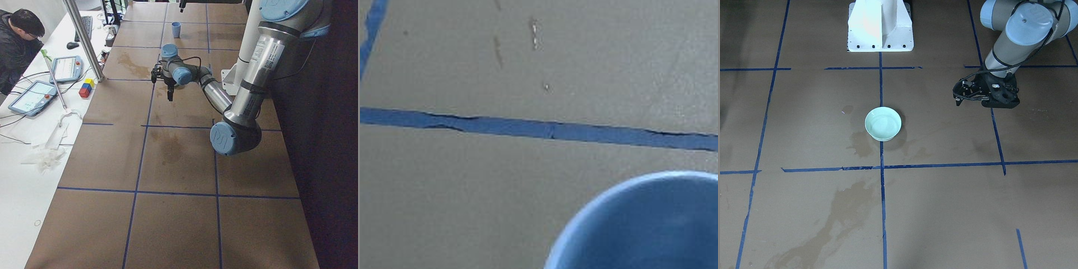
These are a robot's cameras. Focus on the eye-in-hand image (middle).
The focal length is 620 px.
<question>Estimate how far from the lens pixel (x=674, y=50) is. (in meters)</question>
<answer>0.344 m</answer>
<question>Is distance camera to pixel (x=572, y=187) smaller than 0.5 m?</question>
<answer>Yes</answer>
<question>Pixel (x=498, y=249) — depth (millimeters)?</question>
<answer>286 mm</answer>
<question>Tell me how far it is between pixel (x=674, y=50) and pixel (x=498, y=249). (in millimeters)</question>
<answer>147 mm</answer>
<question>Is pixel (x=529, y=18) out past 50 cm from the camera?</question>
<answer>No</answer>
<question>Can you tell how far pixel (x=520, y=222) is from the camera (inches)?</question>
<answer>11.6 in</answer>
